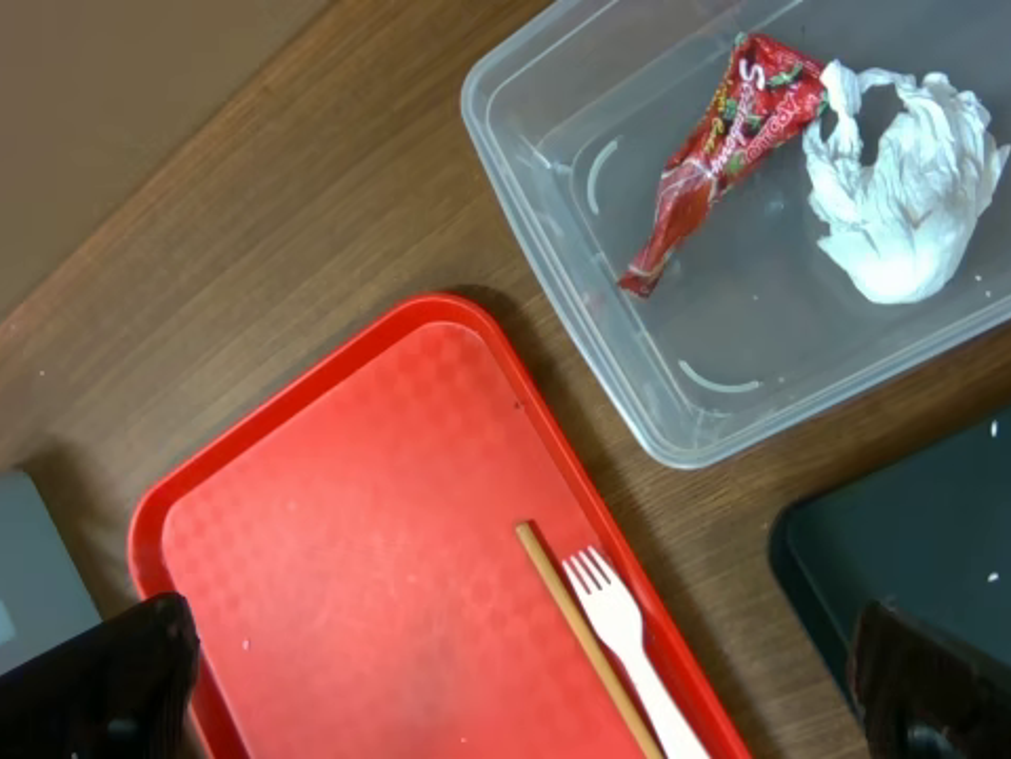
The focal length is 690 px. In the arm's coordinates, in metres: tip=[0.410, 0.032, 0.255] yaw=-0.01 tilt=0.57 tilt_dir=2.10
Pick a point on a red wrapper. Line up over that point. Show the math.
Red wrapper: at (765, 106)
Where the gripper would land: (686, 475)
Offset right in the picture ≈ 0.039 m
Offset up in the picture ≈ 0.177 m
Picture right, in the arm's axes = (cos(yaw), sin(yaw)) = (cos(-0.01), sin(-0.01)) = (1.000, -0.010)
Picture up, in the arm's axes = (-sin(yaw), cos(yaw)) = (0.010, 1.000)
Move = offset right · picture right + offset up · picture up = 0.039 · (1.000, -0.010) + 0.177 · (0.010, 1.000) = (0.041, 0.177) m
Goal = tip + move = (0.410, 0.032) + (0.041, 0.177) = (0.451, 0.209) m
Distance to move = √(0.041² + 0.177²) = 0.182 m
Lined up before moving (within 0.02 m)? 0.182 ≥ 0.02, so no
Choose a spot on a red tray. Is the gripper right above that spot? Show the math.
Red tray: at (390, 650)
Where the gripper would land: (686, 475)
Offset right in the picture ≈ -0.169 m
Offset up in the picture ≈ -0.108 m
Picture right, in the arm's axes = (cos(yaw), sin(yaw)) = (cos(-0.01), sin(-0.01)) = (1.000, -0.010)
Picture up, in the arm's axes = (-sin(yaw), cos(yaw)) = (0.010, 1.000)
Move = offset right · picture right + offset up · picture up = -0.169 · (1.000, -0.010) + (-0.108) · (0.010, 1.000) = (-0.170, -0.106) m
Goal = tip + move = (0.410, 0.032) + (-0.170, -0.106) = (0.240, -0.074) m
Distance to move = √((-0.170)² + (-0.106)²) = 0.200 m
Lined up (within 0.02 m)? 0.200 ≥ 0.02, so no
